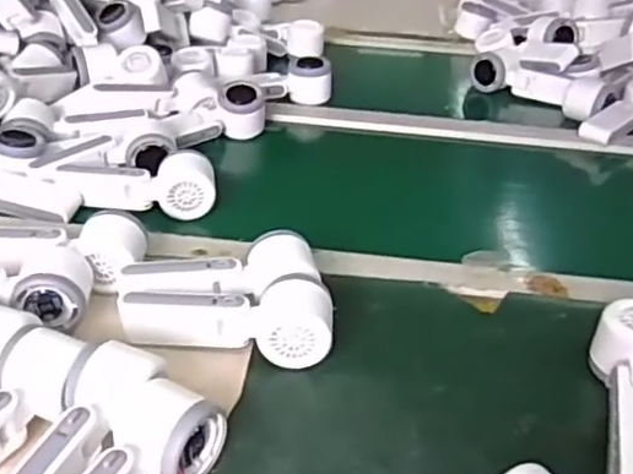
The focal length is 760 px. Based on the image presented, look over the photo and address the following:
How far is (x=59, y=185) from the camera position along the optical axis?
779mm

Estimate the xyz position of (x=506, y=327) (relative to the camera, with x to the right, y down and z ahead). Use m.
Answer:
(0.165, 0.079, 0.672)

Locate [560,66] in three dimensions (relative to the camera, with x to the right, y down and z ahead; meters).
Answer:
(0.345, -0.242, 1.092)

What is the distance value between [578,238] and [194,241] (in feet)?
2.32

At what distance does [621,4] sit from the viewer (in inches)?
47.82

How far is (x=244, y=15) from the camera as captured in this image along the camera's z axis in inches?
47.77

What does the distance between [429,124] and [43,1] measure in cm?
54.3

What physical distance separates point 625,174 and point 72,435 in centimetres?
91.8

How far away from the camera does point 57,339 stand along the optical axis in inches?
21.10

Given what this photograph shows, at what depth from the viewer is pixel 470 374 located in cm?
61.5

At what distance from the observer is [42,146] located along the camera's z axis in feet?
2.64

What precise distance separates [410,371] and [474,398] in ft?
0.18

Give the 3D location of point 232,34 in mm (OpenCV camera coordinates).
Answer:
(-127, -306, 1141)

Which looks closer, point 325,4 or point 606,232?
point 606,232

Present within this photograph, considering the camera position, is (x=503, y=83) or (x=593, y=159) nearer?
(x=593, y=159)

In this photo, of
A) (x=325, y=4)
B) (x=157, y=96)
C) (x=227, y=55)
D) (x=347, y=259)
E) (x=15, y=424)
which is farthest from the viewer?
(x=325, y=4)

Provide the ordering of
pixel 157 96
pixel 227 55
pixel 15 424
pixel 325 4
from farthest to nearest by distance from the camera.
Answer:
pixel 325 4, pixel 227 55, pixel 157 96, pixel 15 424

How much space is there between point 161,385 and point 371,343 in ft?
0.64

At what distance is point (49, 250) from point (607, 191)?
841 mm

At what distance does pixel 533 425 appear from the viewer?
57.1 centimetres

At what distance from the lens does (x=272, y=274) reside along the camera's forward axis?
63.5 centimetres

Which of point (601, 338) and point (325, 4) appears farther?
point (325, 4)

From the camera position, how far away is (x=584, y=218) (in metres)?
1.18
